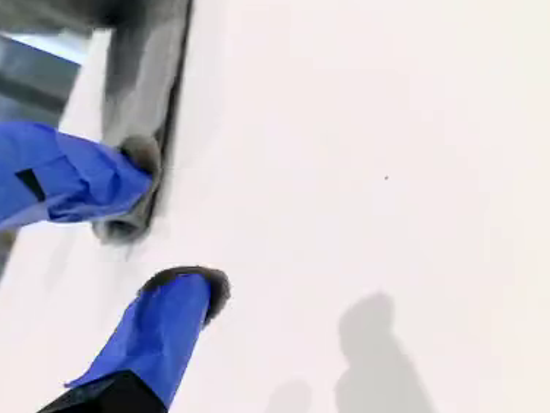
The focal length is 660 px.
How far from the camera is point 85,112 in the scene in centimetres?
58.1

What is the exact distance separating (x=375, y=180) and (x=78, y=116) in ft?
1.637

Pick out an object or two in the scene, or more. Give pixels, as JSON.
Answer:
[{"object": "towel", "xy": [129, 3]}]

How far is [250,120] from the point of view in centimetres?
24.5

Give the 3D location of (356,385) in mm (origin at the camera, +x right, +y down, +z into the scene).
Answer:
(18, 41, 150)

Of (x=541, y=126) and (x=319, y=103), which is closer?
(x=541, y=126)

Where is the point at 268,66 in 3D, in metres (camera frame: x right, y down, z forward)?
(-0.002, -0.051, 0.244)

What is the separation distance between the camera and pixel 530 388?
11.1 centimetres

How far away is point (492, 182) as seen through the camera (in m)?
0.130

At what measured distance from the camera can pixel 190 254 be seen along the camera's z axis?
0.261 meters

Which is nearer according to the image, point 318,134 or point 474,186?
point 474,186

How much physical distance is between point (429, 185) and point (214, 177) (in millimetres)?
129

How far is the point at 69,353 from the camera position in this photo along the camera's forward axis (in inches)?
15.05

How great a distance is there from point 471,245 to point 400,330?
2.5cm

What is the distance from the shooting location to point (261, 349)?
19.3 centimetres

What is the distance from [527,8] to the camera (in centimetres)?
13.4

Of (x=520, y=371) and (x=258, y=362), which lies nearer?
(x=520, y=371)
